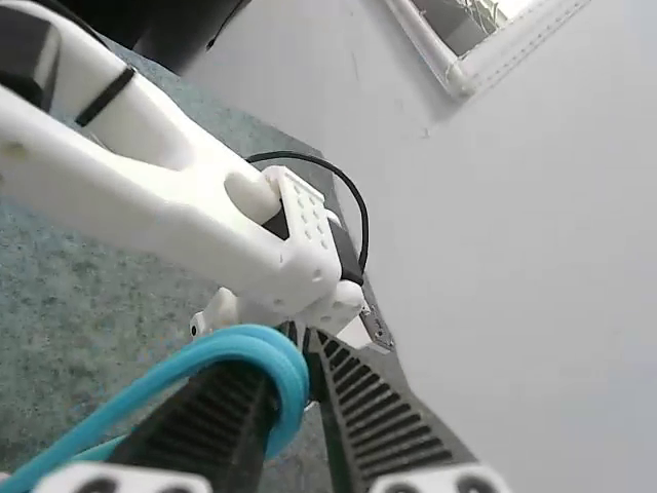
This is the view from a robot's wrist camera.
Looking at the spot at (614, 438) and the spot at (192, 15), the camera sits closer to the spot at (614, 438).
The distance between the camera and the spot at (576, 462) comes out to 47 cm.
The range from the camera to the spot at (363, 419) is 9 cm.
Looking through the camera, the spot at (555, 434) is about 48 cm away.
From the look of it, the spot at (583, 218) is 51 cm from the camera.
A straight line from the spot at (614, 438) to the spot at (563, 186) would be 27 cm long.
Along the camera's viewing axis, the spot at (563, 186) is 53 cm out.
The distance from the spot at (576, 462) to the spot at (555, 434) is 3 cm.
